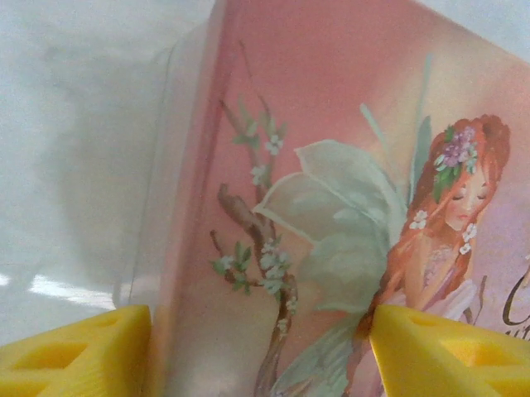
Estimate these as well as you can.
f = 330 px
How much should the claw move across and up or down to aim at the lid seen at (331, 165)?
It needs 0.017 m to the right and 0.045 m up.
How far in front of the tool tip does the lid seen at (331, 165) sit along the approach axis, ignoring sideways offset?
0.008 m forward.
